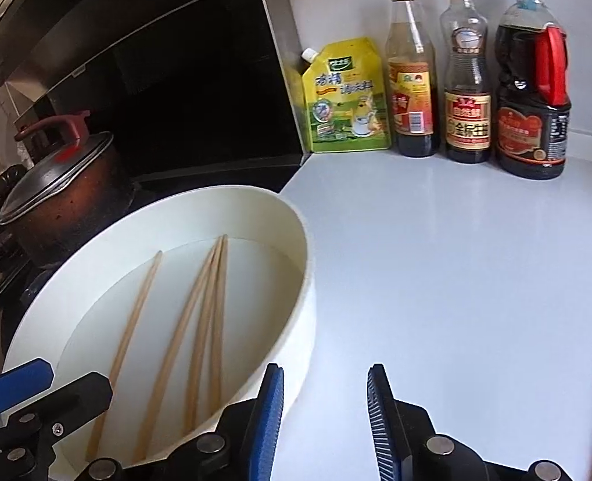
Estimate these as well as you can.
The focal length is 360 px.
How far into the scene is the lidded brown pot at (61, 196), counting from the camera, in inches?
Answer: approximately 13.4 in
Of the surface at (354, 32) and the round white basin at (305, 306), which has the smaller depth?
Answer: the round white basin at (305, 306)
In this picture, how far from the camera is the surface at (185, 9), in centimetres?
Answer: approximately 44.4 cm
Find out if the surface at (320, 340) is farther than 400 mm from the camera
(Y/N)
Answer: N
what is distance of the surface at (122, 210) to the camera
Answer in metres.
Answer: approximately 0.418 m
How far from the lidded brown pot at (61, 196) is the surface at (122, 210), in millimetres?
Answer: approximately 90 mm
